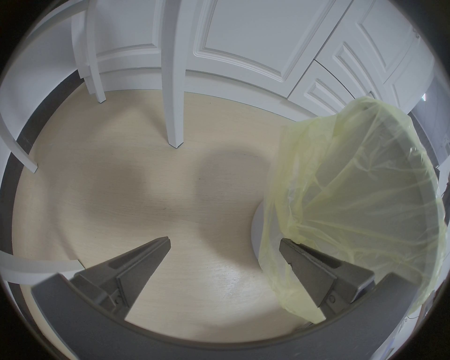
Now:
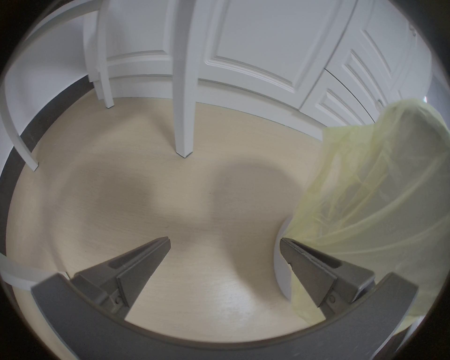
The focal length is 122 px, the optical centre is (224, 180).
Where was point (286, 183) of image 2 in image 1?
[269, 168]
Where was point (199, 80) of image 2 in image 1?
[187, 71]
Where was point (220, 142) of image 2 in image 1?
[209, 132]
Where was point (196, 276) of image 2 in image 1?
[189, 248]
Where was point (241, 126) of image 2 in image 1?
[229, 115]
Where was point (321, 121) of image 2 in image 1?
[309, 109]
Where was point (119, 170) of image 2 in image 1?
[118, 162]
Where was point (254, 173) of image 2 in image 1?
[239, 160]
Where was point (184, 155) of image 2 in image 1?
[176, 145]
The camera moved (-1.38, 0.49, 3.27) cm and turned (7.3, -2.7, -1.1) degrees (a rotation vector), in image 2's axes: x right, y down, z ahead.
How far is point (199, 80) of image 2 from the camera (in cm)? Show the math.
Same point in image 1: (187, 71)
Lens distortion: too large to triangulate
Estimated depth ≈ 30.6 cm
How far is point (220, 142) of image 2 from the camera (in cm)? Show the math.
Same point in image 1: (209, 132)
Lens distortion: small
Without the rotation = (209, 132) rotated by (-7.3, 2.7, 1.1) degrees = (216, 149)
Disparity in y = 149 - 142 = 7 px, too small to triangulate
Estimated depth ≈ 28.5 cm
